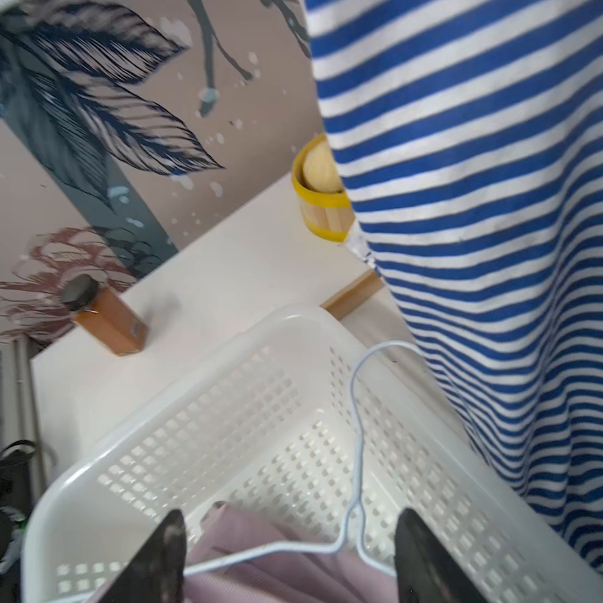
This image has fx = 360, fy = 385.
The depth of the brown bottle seen at (104, 319) is 43cm.
The left/right gap between the gripper fingers and the brown bottle seen at (104, 319) measures 22cm left.
